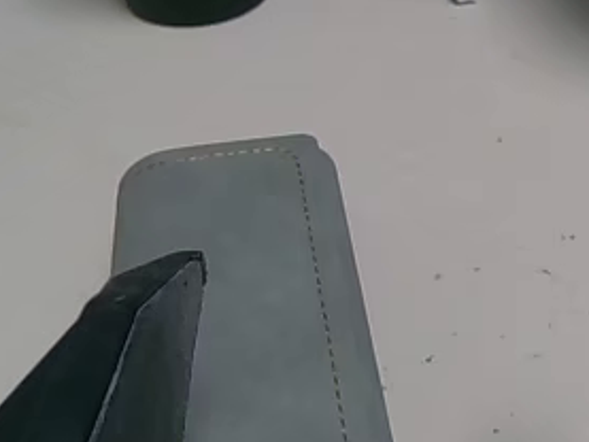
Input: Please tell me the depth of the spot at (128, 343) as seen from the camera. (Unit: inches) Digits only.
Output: 3.9
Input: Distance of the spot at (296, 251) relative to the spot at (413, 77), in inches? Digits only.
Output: 4.6
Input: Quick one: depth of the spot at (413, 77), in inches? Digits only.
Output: 11.4
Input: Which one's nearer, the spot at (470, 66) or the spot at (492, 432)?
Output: spot at (492, 432)
